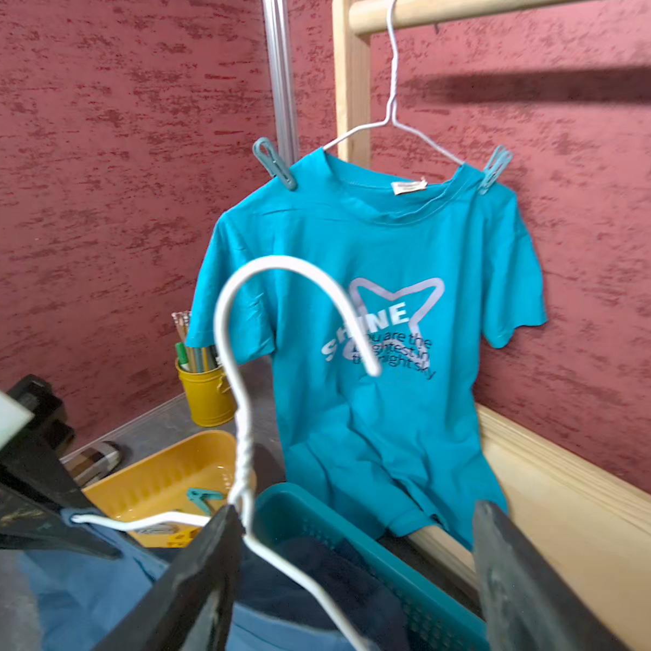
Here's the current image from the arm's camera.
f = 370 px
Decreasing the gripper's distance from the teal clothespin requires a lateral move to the left.
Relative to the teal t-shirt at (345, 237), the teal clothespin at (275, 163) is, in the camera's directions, 0.07 m left, 0.06 m up and 0.06 m back.
